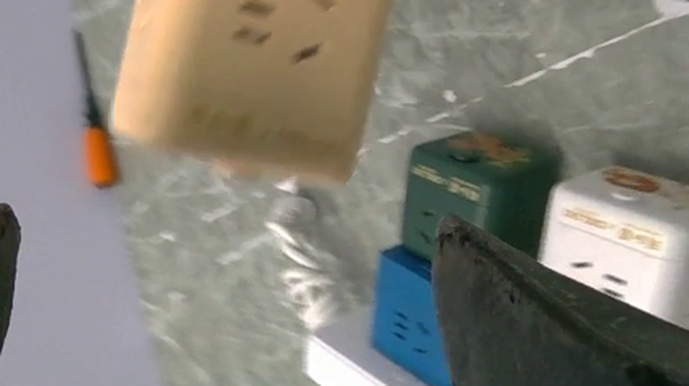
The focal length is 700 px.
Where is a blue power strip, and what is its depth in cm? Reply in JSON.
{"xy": [404, 332], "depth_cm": 36.4}
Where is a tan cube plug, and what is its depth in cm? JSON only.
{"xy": [263, 7], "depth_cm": 15.7}
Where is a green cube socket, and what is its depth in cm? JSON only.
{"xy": [480, 179], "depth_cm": 32.5}
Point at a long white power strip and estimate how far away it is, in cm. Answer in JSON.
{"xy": [353, 372], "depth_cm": 37.4}
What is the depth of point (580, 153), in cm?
34.8
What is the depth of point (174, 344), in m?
0.694
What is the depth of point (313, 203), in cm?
50.7
